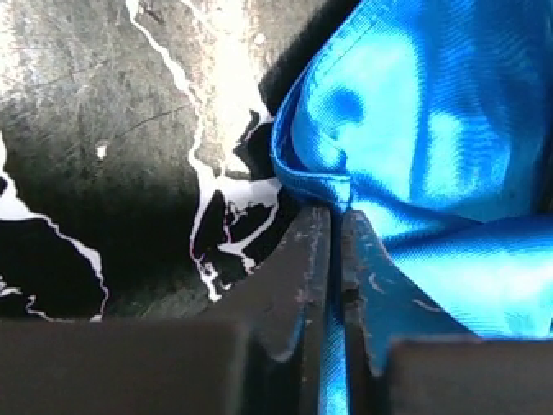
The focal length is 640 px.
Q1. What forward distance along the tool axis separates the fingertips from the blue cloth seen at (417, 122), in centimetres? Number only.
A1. 3.2

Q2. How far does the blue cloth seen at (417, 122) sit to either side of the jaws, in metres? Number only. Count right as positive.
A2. +0.020

